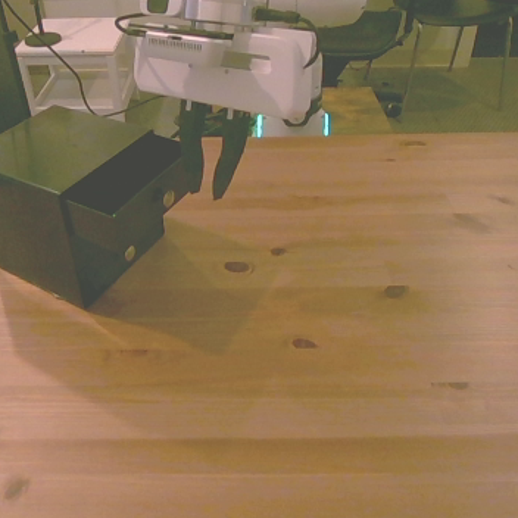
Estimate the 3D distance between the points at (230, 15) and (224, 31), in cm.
2.0
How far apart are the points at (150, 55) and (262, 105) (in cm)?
14.6
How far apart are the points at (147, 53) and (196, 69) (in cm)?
6.6
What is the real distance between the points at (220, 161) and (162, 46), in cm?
13.5
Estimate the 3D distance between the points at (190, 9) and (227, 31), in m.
0.040
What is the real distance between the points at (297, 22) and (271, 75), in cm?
5.2
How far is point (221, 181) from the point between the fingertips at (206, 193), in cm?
3.4
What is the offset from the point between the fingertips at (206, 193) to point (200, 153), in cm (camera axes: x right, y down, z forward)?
-0.6, -4.3, 0.3
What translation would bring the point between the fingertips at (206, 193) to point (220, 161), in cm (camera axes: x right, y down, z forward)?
1.4, -3.4, -3.1
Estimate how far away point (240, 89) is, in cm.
54.7
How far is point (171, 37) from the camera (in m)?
0.583
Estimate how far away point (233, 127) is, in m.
0.568
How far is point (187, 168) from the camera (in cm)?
61.1
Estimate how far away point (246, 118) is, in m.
0.567
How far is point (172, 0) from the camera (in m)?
0.556
